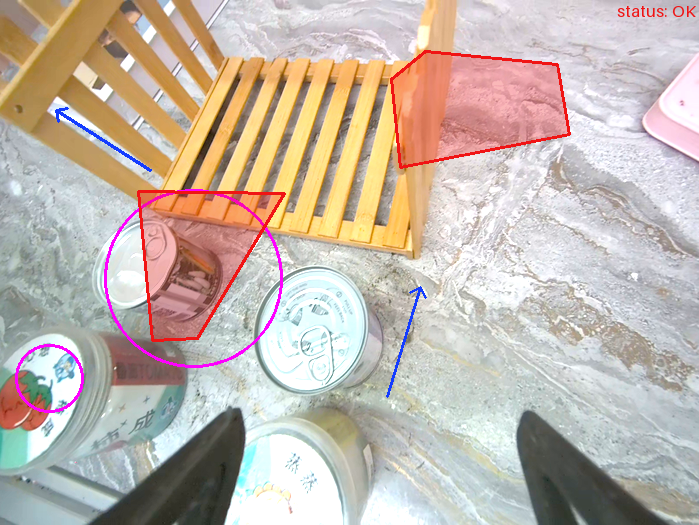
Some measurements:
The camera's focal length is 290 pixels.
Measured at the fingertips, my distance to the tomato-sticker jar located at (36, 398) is 23.8 cm.
